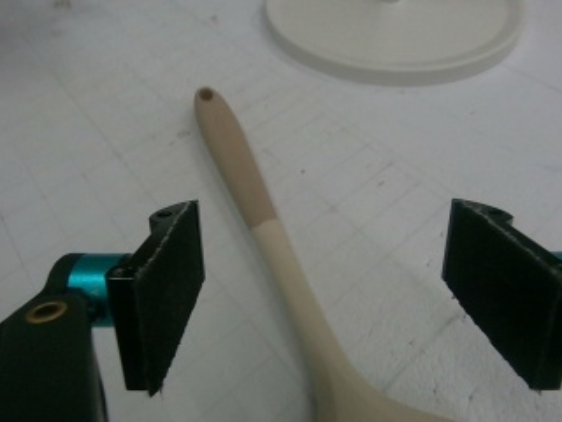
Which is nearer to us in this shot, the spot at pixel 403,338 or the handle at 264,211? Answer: I'd say the spot at pixel 403,338.
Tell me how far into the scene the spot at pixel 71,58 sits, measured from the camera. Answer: That's 30.6 cm.
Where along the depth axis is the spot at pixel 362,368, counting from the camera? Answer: Close to 15.7 cm.
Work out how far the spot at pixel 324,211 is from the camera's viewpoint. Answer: The depth is 20.4 cm.
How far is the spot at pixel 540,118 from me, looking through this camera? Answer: The depth is 23.8 cm.
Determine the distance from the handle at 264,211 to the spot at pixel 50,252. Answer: 11.4 cm or so.
